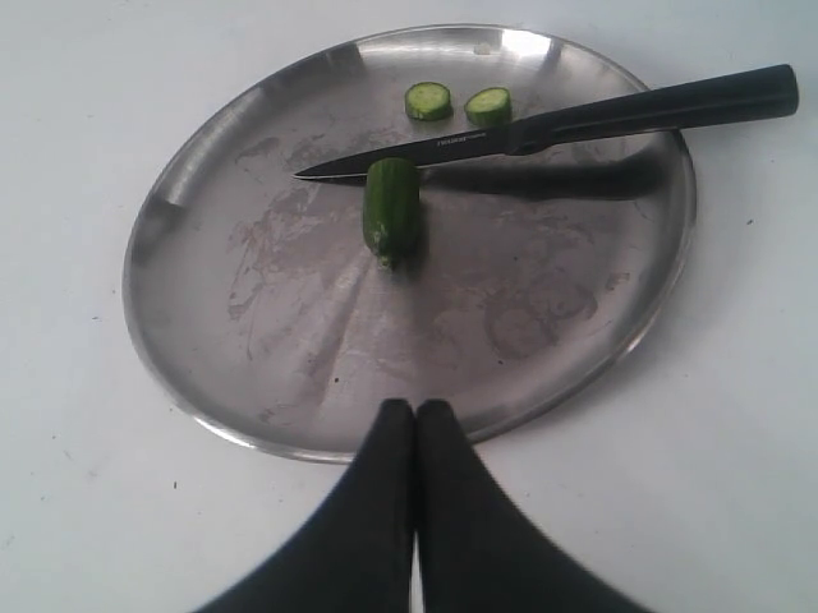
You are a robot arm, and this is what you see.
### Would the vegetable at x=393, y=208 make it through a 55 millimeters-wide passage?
Yes.

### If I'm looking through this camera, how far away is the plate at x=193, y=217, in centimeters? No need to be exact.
31 centimeters.

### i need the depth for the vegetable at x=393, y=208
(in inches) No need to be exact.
10 inches.

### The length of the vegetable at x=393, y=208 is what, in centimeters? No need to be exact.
5 centimeters.

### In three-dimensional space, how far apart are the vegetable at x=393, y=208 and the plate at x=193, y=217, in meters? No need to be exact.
0.11 meters.

